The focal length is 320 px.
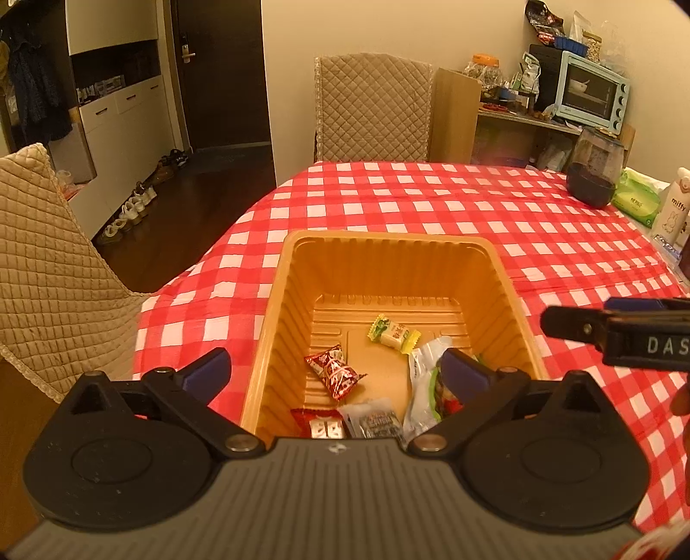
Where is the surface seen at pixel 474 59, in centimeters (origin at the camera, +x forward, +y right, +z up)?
(100.8, 56.2, 86.4)

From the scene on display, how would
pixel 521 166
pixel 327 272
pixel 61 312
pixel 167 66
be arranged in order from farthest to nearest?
pixel 167 66 > pixel 521 166 > pixel 61 312 > pixel 327 272

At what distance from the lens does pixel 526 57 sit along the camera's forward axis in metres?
0.968

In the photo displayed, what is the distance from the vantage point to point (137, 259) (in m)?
1.605

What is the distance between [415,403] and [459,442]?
7.35 inches

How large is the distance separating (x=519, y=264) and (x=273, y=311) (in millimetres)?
329

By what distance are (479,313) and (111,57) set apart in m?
2.741

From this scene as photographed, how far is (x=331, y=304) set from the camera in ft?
1.091

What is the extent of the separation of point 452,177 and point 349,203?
24.0 centimetres

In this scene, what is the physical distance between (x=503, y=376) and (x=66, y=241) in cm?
85.3

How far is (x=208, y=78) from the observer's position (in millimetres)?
2412

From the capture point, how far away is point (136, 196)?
6.447 feet

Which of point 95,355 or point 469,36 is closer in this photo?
point 95,355

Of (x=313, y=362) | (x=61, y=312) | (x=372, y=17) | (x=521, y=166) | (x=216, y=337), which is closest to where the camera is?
(x=313, y=362)

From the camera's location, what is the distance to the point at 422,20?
99.2cm

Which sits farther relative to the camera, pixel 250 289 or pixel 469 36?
pixel 469 36

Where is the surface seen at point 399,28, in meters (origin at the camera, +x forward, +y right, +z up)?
(1.024, 0.260, 1.001)

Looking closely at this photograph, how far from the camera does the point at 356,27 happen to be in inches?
40.46

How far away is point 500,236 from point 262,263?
0.339 meters

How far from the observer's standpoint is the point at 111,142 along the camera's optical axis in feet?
5.551

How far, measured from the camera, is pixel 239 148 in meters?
2.826

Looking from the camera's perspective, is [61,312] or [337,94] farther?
[337,94]

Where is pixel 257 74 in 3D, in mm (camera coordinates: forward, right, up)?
(2406, -694, 1749)
